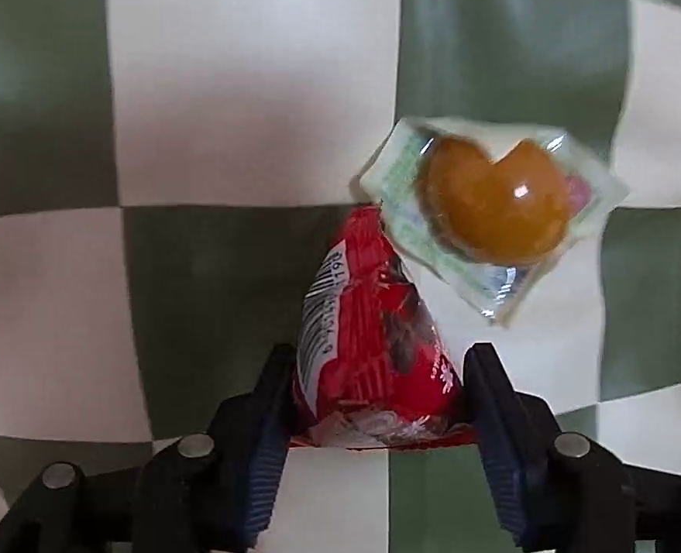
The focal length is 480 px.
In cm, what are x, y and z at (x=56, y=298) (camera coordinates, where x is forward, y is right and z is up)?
(11.4, -7.7, -0.8)

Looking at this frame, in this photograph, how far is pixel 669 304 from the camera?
136 mm

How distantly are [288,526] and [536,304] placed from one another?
10.3cm

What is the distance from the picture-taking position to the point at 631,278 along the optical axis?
0.130 m

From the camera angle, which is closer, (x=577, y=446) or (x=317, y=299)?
(x=577, y=446)

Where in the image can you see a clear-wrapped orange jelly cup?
(493, 200)

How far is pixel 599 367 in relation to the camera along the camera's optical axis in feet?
0.453

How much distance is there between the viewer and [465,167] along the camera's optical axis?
111 mm

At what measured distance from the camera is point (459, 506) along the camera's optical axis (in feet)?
0.483

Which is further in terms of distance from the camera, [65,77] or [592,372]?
[592,372]

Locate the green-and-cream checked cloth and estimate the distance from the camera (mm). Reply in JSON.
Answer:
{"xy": [260, 53], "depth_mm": 101}

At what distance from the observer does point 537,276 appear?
0.128 m

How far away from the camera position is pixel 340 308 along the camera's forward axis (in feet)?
0.315

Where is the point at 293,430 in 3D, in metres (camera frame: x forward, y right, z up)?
(0.104, -0.011, -0.035)

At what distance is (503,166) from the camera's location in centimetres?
10.9

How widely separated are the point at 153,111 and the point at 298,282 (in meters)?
0.056

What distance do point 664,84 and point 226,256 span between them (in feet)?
0.441

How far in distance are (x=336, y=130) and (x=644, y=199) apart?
9.6 cm

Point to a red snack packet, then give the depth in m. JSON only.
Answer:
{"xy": [369, 324], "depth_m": 0.092}

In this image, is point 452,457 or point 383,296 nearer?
point 383,296
